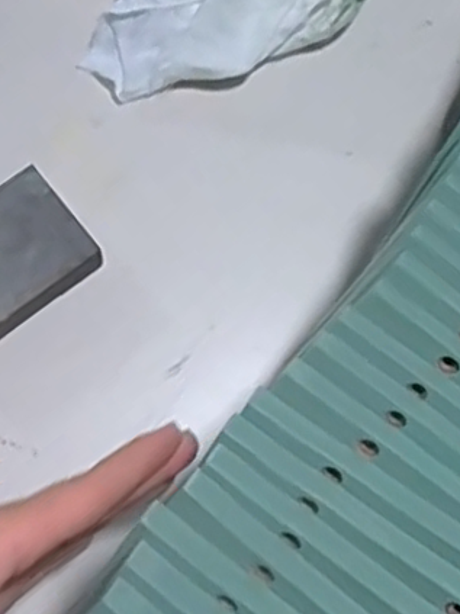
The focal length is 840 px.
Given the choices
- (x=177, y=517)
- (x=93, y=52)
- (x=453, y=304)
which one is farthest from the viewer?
(x=93, y=52)

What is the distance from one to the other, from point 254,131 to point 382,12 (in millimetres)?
129

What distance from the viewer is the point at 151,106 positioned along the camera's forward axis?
0.522 meters

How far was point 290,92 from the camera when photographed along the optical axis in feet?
1.747

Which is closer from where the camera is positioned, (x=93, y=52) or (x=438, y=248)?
(x=438, y=248)

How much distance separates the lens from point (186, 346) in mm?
484

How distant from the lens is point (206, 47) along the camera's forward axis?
0.504 metres

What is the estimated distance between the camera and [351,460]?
32.7 cm

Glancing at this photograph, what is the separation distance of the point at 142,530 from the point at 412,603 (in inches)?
3.99

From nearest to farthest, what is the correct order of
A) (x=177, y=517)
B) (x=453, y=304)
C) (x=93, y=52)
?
(x=177, y=517), (x=453, y=304), (x=93, y=52)

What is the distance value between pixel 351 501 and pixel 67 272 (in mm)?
216

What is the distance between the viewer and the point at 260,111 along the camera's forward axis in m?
0.527

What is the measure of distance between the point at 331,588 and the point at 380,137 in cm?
30.8

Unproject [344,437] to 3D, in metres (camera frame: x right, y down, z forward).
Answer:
(0.044, 0.049, 0.328)

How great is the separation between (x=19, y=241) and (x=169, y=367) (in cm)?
10.9

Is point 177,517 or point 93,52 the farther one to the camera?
point 93,52

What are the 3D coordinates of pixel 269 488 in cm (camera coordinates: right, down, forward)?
(1.4, 6.6, 31.8)

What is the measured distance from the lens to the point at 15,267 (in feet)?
1.508

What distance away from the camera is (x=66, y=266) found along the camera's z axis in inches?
18.26

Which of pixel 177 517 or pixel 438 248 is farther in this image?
pixel 438 248

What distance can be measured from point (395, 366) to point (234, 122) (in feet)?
0.797

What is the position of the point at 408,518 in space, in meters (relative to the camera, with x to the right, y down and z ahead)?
(0.067, 0.078, 0.325)

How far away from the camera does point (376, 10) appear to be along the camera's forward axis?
55.5 cm
